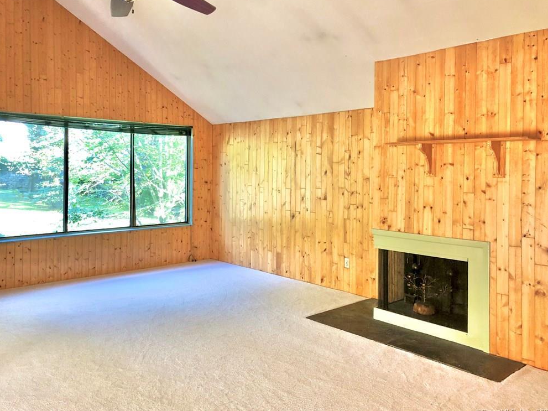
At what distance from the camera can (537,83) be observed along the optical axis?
310cm

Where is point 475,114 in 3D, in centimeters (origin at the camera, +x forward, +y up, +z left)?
(343, 70, -155)

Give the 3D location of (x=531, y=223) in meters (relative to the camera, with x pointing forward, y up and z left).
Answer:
(3.14, -0.12, -1.81)

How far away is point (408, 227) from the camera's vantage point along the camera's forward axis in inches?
152

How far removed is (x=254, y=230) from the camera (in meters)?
6.37

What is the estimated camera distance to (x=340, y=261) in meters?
5.24

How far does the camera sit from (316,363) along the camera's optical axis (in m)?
3.19

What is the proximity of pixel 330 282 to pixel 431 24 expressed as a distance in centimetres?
306

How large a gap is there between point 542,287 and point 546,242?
0.31m

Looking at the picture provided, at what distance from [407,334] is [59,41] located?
513 centimetres

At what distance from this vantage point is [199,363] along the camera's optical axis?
3.18 meters

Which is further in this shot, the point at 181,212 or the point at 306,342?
the point at 181,212

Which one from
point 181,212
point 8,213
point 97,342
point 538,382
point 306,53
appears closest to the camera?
point 538,382

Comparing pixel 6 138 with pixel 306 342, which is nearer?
pixel 306 342

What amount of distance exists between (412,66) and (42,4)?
4.34 meters

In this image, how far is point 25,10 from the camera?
16.8ft

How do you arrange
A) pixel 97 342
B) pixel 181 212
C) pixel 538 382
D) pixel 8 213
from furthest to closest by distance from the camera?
pixel 181 212, pixel 8 213, pixel 97 342, pixel 538 382

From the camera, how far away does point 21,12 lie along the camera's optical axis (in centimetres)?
510

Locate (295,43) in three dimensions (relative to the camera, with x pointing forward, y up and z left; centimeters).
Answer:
(427, 156, -21)

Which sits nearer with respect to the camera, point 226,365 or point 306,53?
point 226,365

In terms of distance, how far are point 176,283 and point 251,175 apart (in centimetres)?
187

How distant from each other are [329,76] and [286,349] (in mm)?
2746

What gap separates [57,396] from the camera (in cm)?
268
